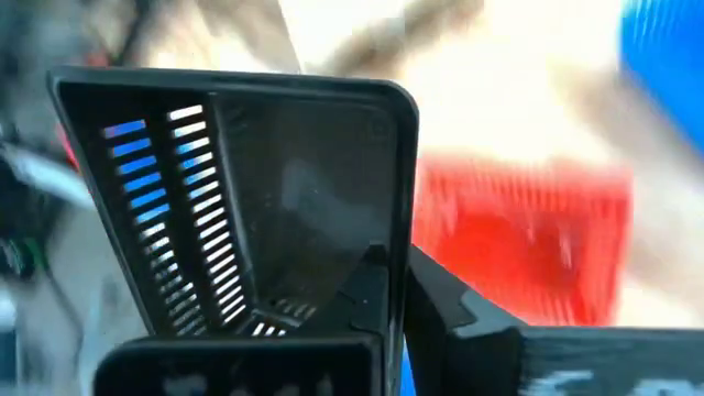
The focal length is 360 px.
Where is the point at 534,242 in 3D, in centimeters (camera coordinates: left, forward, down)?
(-15.4, 31.5, 3.9)

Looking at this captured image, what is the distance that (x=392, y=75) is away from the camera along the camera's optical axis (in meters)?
0.399

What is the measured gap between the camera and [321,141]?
0.490 ft

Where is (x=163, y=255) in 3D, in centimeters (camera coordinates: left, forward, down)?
(8.5, 15.4, 2.5)

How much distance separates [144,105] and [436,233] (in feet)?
0.901

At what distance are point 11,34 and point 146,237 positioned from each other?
96.1 centimetres

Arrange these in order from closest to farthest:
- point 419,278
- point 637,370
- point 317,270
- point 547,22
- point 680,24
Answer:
point 637,370 → point 419,278 → point 317,270 → point 680,24 → point 547,22

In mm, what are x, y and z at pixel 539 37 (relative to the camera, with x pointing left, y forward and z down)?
(-170, 337, -152)

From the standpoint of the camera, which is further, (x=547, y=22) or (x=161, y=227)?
(x=547, y=22)

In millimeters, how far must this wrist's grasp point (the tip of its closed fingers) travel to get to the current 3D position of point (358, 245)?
58

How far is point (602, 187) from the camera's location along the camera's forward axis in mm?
300

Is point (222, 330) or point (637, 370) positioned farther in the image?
point (222, 330)

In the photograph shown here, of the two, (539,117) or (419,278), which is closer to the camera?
(419,278)

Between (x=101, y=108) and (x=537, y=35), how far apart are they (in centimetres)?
35.8

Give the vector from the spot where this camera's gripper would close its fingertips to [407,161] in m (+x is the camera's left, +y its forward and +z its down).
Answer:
(-0.001, -0.024, -0.027)

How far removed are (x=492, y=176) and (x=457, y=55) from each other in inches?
5.28

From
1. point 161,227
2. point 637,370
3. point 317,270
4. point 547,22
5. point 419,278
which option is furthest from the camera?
point 547,22

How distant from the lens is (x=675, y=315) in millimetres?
273

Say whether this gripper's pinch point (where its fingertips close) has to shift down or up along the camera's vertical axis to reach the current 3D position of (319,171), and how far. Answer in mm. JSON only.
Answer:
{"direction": "up", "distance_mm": 30}

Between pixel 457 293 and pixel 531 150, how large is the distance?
297mm

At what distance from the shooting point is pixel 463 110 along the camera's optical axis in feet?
1.184

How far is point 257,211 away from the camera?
7.00 inches

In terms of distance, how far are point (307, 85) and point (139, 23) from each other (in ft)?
2.281

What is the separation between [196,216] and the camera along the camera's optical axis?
165 mm

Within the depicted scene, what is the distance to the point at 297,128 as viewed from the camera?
150 mm

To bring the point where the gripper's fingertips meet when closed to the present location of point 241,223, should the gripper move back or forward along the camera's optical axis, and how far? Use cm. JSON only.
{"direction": "forward", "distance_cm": 7.4}

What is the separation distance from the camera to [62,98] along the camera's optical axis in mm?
118
